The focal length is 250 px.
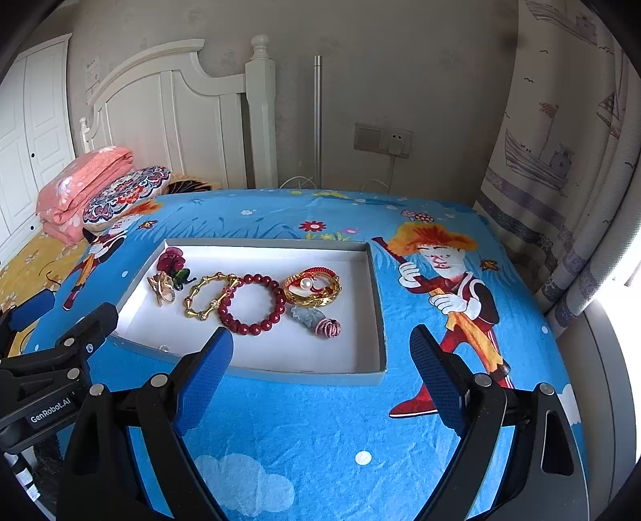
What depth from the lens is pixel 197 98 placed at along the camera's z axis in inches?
26.18

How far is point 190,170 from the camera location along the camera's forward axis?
87.3 centimetres

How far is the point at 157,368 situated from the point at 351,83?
795mm

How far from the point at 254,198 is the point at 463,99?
0.649 metres

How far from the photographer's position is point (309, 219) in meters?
0.405

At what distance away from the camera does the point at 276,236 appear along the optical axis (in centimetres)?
36.8

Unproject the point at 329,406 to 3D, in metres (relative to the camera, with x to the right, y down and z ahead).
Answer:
(0.006, 0.119, 0.184)

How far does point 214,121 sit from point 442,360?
3.105 feet

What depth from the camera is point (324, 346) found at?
22.7 cm

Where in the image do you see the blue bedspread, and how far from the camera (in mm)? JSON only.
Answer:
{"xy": [321, 421], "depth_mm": 174}

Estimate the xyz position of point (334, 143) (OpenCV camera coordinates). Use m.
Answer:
(0.039, -0.388, 0.721)

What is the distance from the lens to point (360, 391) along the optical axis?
0.194 m

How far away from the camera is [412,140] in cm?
64.5

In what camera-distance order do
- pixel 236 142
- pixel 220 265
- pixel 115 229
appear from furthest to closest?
pixel 236 142, pixel 115 229, pixel 220 265

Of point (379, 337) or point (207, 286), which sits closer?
point (379, 337)

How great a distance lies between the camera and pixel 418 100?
1.847 ft

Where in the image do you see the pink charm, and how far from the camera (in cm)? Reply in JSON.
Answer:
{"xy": [327, 327], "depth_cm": 22.6}

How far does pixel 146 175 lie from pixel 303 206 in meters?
0.638

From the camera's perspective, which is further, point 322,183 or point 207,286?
point 322,183
